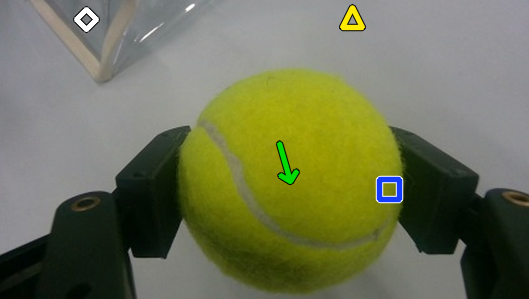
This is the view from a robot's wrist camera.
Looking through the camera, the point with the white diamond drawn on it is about 9.1 inches away.
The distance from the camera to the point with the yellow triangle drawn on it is 7.6 inches.
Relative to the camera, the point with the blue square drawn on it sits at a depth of 2.8 inches.
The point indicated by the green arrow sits 2.5 inches from the camera.
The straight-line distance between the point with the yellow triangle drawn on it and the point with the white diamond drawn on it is 8.6 inches.
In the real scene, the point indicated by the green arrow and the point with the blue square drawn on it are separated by 1.1 inches, point to point.
